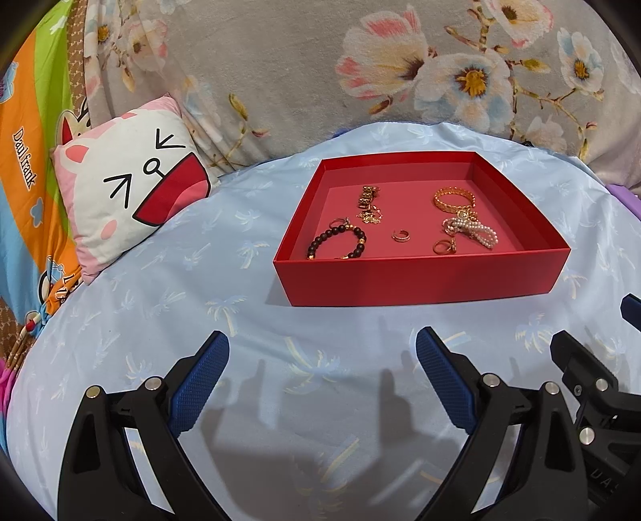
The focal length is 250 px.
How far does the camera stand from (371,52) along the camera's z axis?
12.37 inches

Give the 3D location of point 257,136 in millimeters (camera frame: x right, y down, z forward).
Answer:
(-139, -270, 478)

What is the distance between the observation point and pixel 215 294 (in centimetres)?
22.9

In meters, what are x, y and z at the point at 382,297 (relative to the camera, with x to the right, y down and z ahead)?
(0.046, 0.028, 0.178)

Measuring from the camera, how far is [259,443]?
0.371ft

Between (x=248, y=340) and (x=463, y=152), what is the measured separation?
36.8 centimetres

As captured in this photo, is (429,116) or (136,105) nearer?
(429,116)

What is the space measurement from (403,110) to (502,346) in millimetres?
443

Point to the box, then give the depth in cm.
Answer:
[421, 277], 15.8 cm

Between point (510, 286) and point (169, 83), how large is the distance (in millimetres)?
745

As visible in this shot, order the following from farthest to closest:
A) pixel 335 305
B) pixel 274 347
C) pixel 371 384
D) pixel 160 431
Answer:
pixel 335 305 → pixel 274 347 → pixel 371 384 → pixel 160 431

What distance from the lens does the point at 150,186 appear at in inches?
14.51

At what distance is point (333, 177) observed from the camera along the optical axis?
1.188ft

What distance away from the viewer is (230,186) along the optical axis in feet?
1.439

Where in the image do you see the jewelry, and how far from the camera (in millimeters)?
(401,238), 242 millimeters

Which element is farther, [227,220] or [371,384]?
[227,220]

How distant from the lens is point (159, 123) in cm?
38.9

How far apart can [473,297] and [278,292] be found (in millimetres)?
167

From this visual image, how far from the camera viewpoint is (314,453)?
0.105 meters
